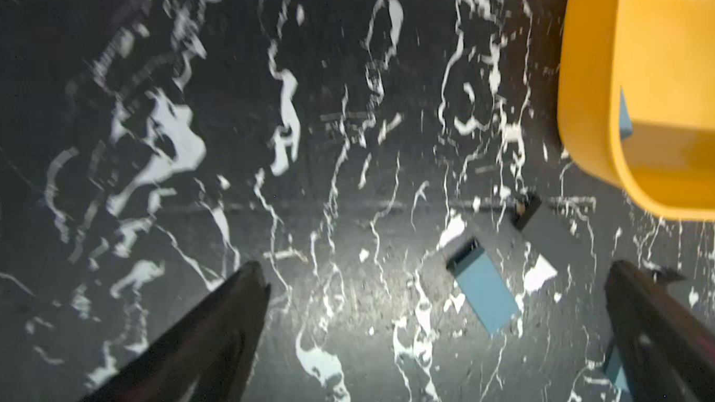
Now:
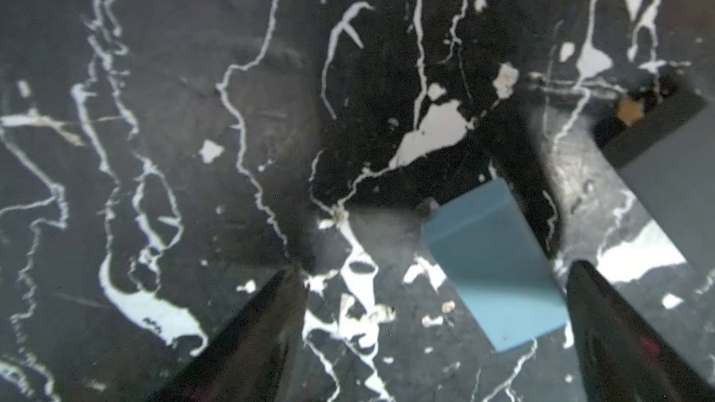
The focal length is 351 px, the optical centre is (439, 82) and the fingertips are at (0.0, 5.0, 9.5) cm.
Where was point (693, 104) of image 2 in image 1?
[538, 203]
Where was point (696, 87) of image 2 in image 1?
[539, 196]
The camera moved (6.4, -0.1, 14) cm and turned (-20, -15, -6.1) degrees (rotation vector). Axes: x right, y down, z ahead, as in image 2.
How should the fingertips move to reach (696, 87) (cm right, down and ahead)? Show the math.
In image 1: (539, 196)
Lens distortion: small, but non-square pixels can throw off triangulation
Estimated depth ≈ 8.6 cm
Right of the camera = (x - centre x) · depth / focal length = (696 - 439) · 8.6 / 351 = 6.3 cm
Down from the camera = (y - centre y) · depth / focal length = (87 - 82) · 8.6 / 351 = 0.1 cm
From the fingertips = (right, down, depth) - fingertips = (6.3, 0.1, 8.6) - (0.0, 5.0, 9.5) = (6.3, -4.9, -0.9) cm
Between the fingers? no
